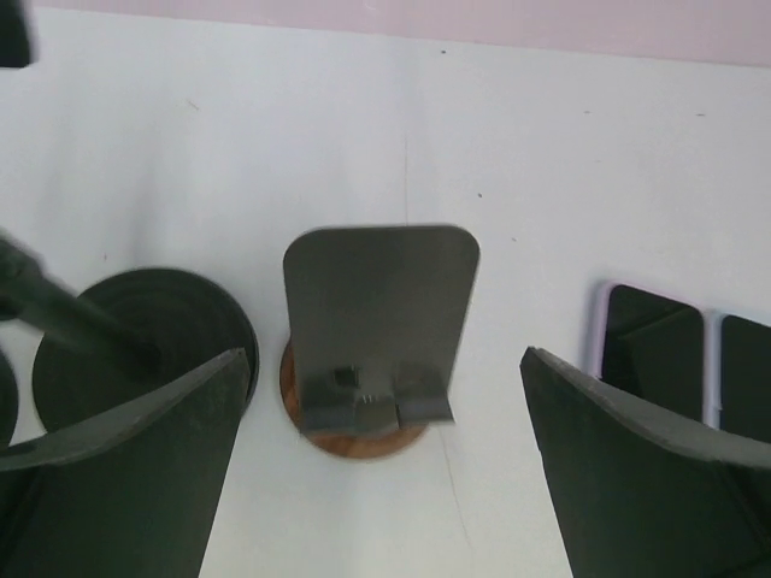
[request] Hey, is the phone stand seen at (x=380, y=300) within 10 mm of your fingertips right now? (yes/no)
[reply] No.
